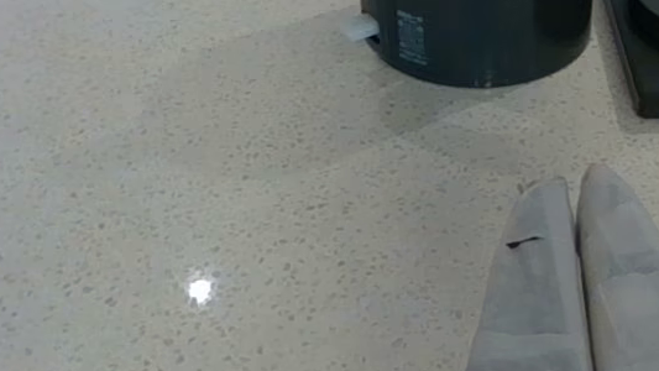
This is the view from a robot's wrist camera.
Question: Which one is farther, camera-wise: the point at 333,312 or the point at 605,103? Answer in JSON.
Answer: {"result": "point at 605,103"}

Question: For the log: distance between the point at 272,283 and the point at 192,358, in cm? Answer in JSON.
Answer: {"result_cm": 4.8}

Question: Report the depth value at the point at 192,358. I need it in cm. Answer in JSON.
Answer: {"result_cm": 33.9}

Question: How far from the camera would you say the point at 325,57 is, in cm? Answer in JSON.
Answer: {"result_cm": 50.0}

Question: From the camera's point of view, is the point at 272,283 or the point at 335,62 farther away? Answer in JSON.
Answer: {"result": "point at 335,62"}

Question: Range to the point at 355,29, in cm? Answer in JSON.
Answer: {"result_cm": 51.8}

